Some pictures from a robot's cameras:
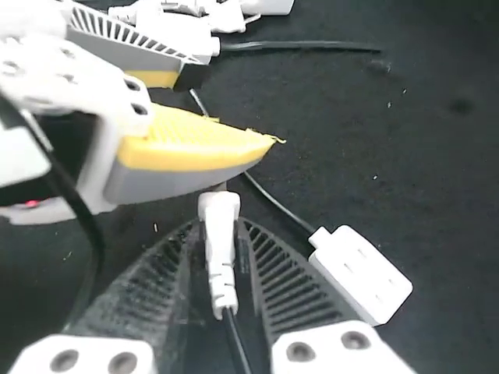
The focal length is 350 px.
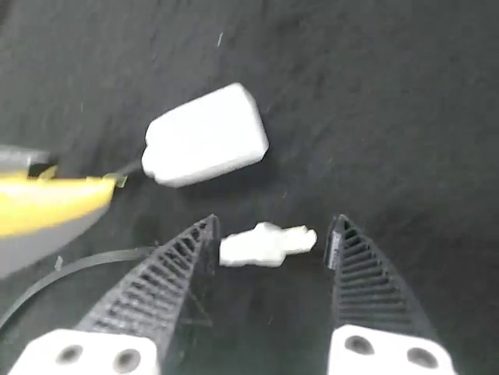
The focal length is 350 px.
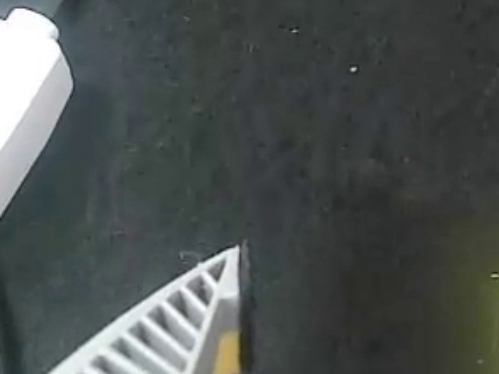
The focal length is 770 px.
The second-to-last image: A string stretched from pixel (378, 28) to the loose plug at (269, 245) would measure 10.9 cm.
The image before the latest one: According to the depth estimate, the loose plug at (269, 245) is 14.8 cm from the camera.
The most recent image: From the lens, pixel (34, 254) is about 17.1 cm away.
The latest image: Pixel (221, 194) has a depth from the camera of 16.8 cm.
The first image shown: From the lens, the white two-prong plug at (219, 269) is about 11.5 cm away.
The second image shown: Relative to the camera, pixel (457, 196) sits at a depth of 14.1 cm.
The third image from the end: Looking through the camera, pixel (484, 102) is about 27.3 cm away.
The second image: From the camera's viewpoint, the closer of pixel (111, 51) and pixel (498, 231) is pixel (498, 231).
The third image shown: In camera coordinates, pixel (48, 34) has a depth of 17.6 cm.
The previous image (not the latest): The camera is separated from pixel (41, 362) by 7.0 cm.
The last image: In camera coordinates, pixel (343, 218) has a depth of 16.1 cm.
